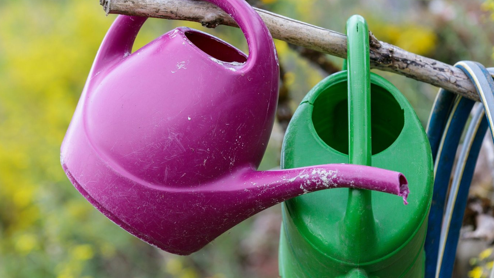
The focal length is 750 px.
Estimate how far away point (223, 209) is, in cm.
74.4
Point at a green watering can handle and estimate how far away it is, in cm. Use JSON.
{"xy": [359, 137], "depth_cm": 72.5}
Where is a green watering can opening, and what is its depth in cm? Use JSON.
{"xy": [338, 117], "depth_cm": 92.2}
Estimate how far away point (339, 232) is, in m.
0.729
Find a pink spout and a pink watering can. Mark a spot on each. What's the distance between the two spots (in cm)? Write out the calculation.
Pink spout: at (325, 179), depth ≈ 70.1 cm
Pink watering can: at (189, 131), depth ≈ 73.2 cm
Gap in the image plane ≈ 13.5 cm
Depth gap = 73.2 - 70.1 = 3.1 cm
Straight-line distance = sqrt(gap in the image plane^2 + depth gap^2) = sqrt(13.5^2 + 3.1^2) = 13.9 cm
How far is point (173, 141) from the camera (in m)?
0.731
